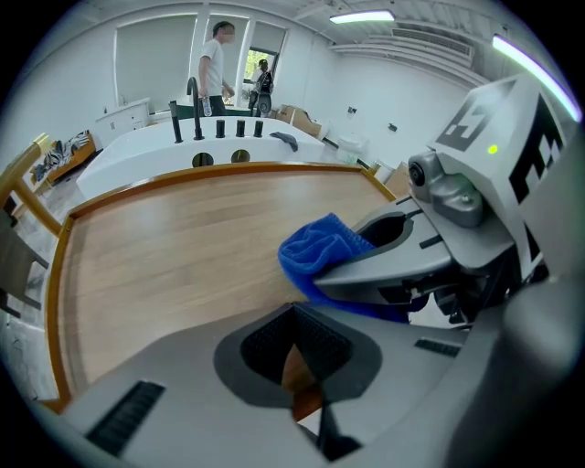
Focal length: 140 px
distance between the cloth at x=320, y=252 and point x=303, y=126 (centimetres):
315.2
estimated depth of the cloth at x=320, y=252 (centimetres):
10.6
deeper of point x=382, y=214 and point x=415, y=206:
point x=382, y=214
